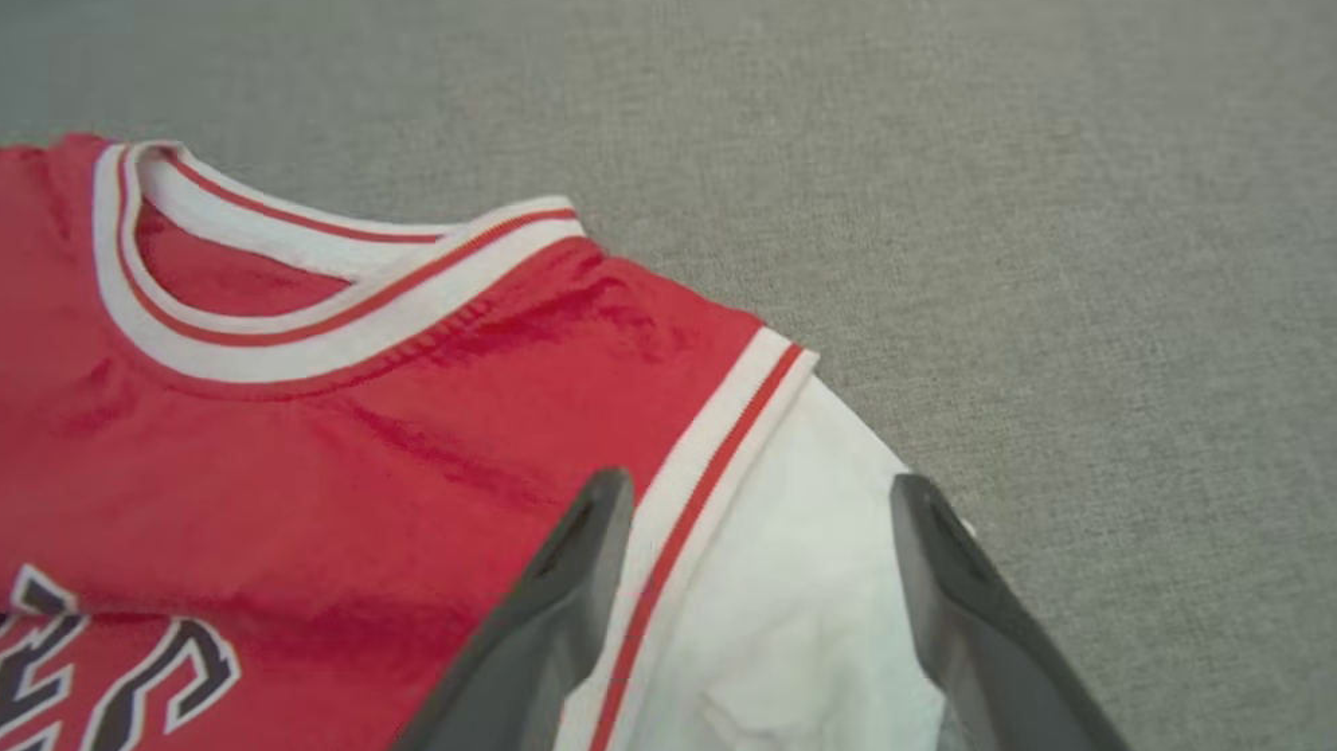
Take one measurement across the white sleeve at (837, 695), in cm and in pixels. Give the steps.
True size ≈ 5.6 cm
Edge pixels: (671, 636), (937, 731)
Apparent size = √((937 - 671)² + (731 - 636)²) = 282 px
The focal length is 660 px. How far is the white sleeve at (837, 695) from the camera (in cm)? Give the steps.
Distance from the camera = focal length · true size / apparent size = 660 · 5.6 / 282 = 13.1 cm
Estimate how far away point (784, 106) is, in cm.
20.5
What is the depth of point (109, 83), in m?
0.25
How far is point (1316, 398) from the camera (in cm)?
15.5
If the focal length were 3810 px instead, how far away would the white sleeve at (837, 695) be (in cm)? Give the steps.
Distance from the camera = focal length · true size / apparent size = 3810 · 5.6 / 282 = 75.7 cm
